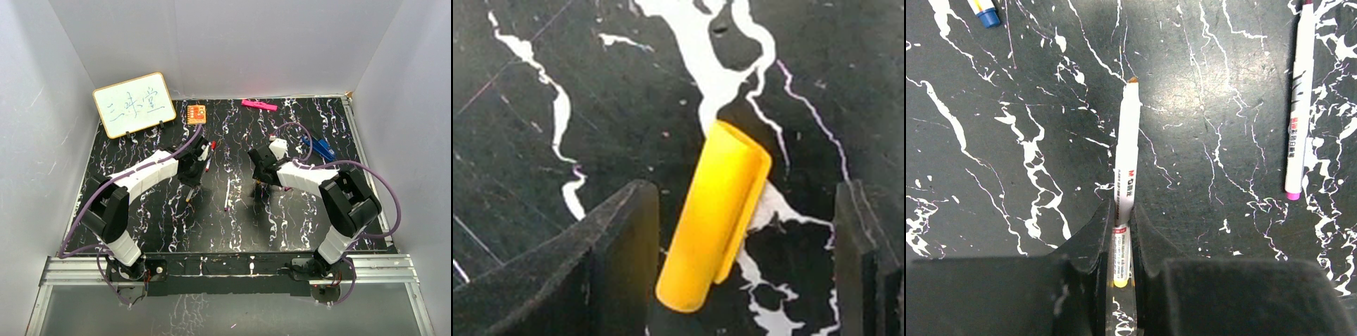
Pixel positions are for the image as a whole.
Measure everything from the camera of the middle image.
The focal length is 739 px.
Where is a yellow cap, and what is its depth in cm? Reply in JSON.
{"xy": [714, 213], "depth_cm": 15.4}
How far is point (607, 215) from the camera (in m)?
0.12
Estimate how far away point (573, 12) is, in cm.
15.7
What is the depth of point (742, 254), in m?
0.17
